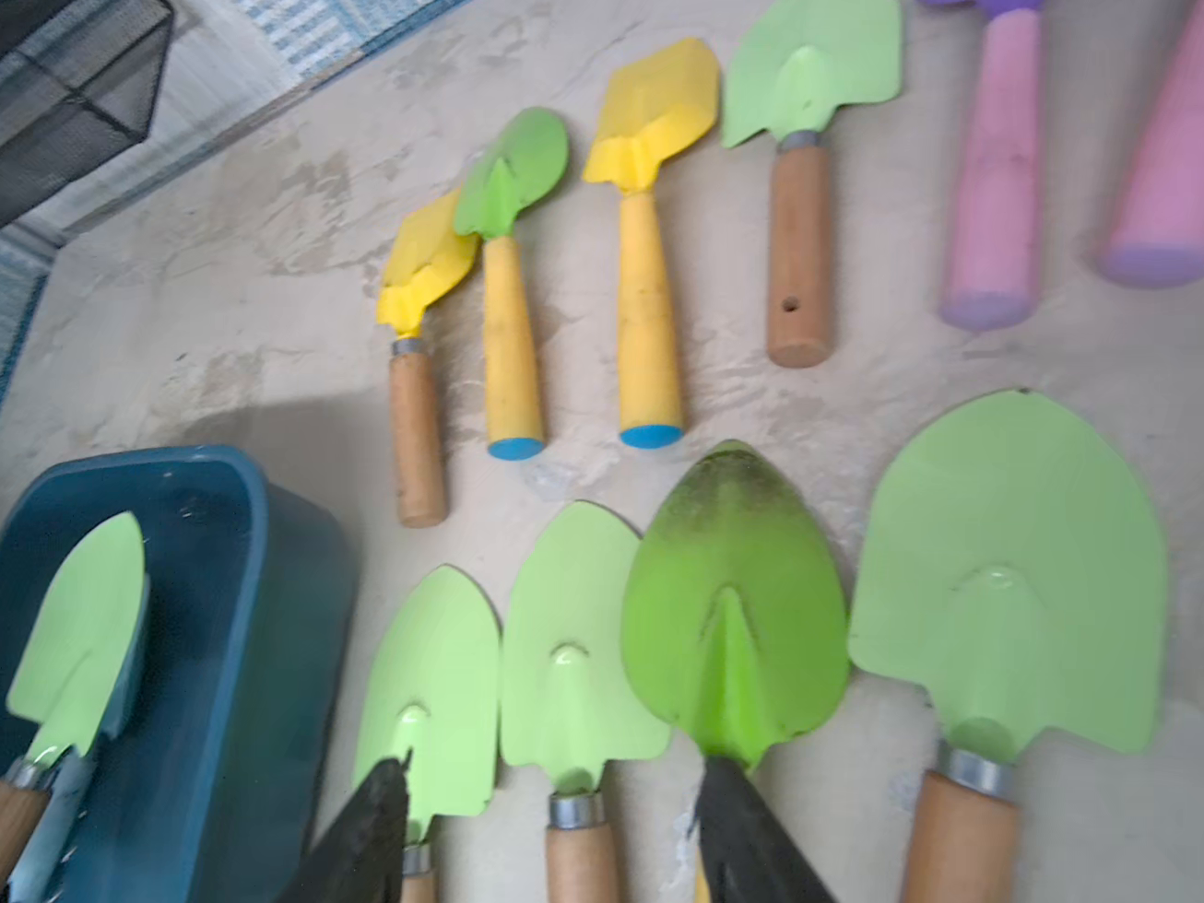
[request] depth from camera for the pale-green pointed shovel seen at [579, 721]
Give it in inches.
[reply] About 8.8 in
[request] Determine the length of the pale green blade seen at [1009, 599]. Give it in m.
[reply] About 0.106 m
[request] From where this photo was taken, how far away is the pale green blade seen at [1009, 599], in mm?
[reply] About 173 mm
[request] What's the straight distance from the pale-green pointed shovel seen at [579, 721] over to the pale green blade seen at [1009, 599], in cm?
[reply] About 13.9 cm
